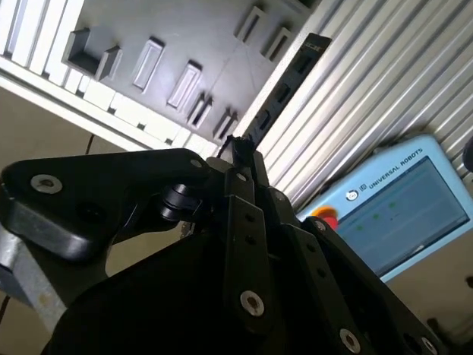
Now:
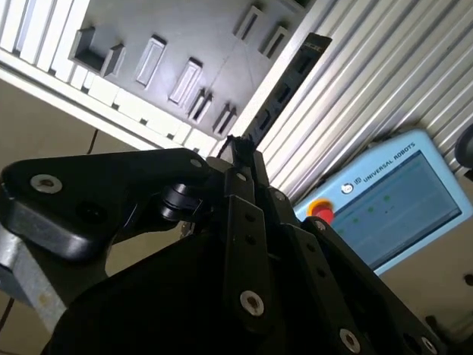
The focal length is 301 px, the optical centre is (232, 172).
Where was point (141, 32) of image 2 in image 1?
[138, 34]
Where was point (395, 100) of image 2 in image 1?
[401, 104]
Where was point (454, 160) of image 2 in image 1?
[462, 165]
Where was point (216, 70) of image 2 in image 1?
[216, 73]
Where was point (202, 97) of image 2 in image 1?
[202, 101]
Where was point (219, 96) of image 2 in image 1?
[219, 100]
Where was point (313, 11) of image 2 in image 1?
[317, 13]
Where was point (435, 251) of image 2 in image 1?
[436, 253]
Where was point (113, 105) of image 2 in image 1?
[109, 109]
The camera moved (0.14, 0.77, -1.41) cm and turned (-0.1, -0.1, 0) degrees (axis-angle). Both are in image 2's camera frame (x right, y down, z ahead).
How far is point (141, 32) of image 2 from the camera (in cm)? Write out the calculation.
Same point in image 1: (138, 34)
Lens distortion: small
With the camera's turn undone = (138, 34) rotated by (0.1, 0.1, 0) degrees = (139, 33)
Shift in x = 139 - 141 = -2 px, too small to triangulate
Depth by eye ≈ 33.3 cm
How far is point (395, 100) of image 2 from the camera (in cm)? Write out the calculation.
Same point in image 1: (401, 104)
Lens distortion: small
With the camera's turn undone = (401, 104) rotated by (0.1, 0.1, 0) degrees = (402, 103)
Shift in x = 402 - 395 = 7 px, too small to triangulate
Depth by eye ≈ 39.7 cm
